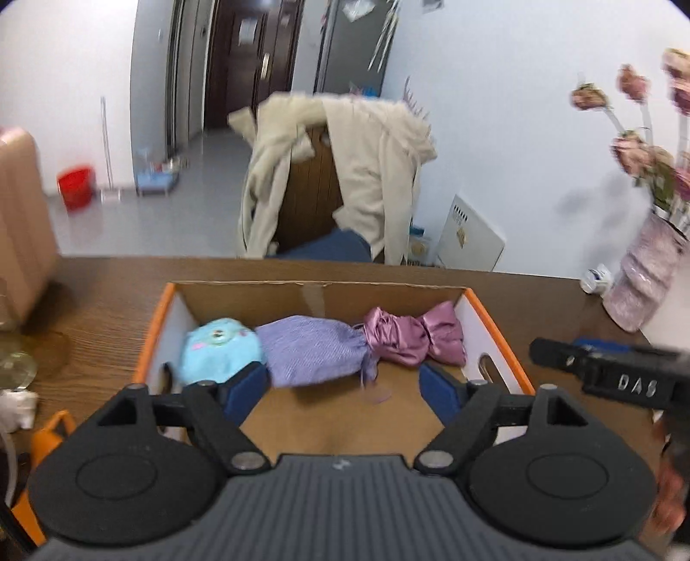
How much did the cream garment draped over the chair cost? The photo can't show what the garment cost, so I can't tell.
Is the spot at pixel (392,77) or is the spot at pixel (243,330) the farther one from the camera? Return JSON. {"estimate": "spot at pixel (392,77)"}
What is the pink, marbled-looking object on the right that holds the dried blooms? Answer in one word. Vase
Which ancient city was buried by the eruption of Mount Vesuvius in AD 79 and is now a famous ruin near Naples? The city was Pompeii.
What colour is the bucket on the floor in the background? Red
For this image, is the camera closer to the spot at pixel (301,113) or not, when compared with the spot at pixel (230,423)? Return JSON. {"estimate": false}
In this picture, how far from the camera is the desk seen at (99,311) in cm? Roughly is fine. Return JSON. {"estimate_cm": 32}
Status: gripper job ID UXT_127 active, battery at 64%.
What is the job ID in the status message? UXT_127
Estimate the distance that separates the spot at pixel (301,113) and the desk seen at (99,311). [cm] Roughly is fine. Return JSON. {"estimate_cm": 72}
